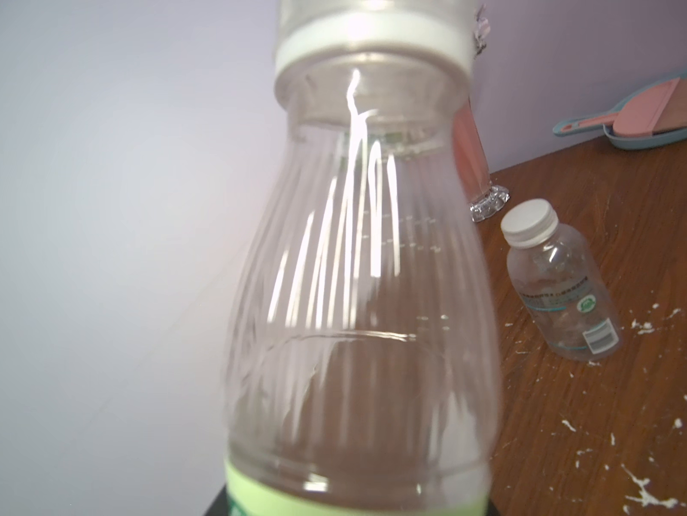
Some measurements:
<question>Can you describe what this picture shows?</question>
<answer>A clear ribbed plastic bottle is held close to the camera, with a smaller white-capped bottle, a pink and blue dustpan set and scattered white scraps on a brown wooden surface behind it.</answer>
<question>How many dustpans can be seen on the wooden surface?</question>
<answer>There is one dustpan.</answer>
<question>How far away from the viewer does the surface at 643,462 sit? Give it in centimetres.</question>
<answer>22.3</answer>
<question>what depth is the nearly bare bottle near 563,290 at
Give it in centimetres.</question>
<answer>26.3</answer>
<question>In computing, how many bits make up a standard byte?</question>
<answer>Eight bits</answer>
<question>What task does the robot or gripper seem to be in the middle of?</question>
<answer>Handling a clear plastic container</answer>
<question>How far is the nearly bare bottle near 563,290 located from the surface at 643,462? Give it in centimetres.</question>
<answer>13.4</answer>
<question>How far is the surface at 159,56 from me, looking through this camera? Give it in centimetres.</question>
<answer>50.1</answer>
